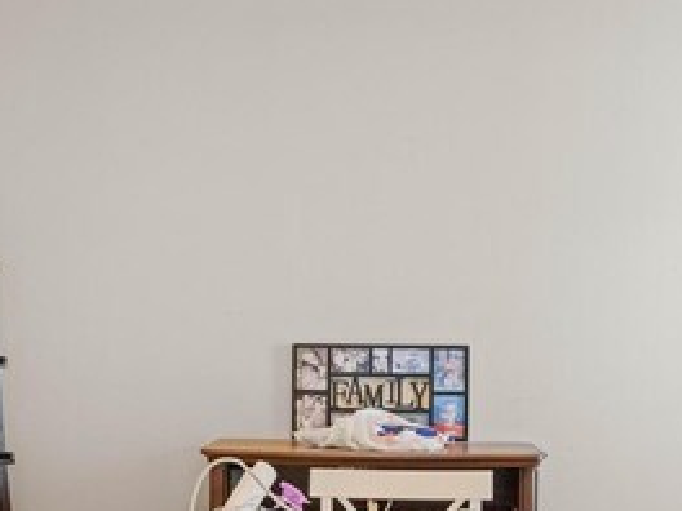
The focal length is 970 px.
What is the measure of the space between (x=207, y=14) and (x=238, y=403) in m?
1.47

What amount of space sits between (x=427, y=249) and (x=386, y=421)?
71 cm

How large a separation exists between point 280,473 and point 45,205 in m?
1.35

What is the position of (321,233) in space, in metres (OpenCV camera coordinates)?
(-0.07, -0.08, 3.71)

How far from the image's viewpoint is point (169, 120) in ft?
12.3

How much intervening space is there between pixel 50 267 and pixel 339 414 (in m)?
1.22

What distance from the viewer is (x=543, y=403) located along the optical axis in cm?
361

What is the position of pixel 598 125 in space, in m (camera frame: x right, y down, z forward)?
(0.97, -0.48, 3.72)

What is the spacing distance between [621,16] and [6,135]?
2.35 m

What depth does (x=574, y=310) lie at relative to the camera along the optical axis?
3645 mm

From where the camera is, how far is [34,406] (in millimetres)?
3632

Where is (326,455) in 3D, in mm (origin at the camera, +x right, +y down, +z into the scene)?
(-48, 675, 3222)

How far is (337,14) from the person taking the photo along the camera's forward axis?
3795mm

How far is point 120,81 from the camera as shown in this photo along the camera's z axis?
12.4 ft

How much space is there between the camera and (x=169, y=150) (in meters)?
3.75

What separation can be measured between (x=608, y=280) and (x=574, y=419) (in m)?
0.54

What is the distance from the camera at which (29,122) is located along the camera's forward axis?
3.76 m

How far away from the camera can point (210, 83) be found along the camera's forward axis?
12.4ft
